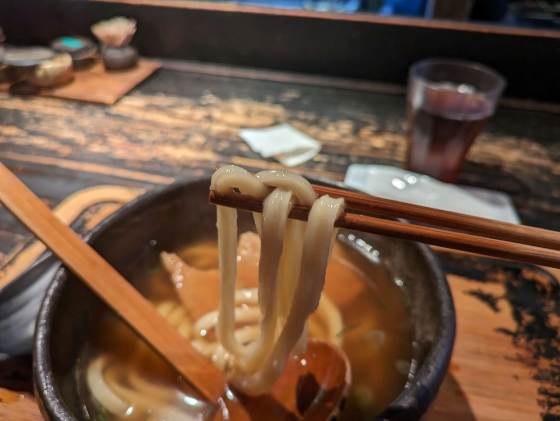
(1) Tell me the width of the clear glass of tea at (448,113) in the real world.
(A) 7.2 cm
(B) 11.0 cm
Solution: (A) 7.2 cm
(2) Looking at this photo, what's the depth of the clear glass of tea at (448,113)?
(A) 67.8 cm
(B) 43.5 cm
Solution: (B) 43.5 cm
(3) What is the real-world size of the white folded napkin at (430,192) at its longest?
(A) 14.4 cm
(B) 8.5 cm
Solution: (A) 14.4 cm
